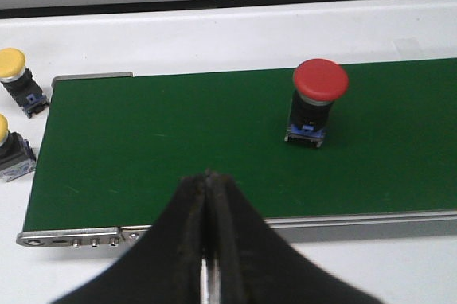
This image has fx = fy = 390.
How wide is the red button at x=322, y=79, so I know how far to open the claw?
3.8 cm
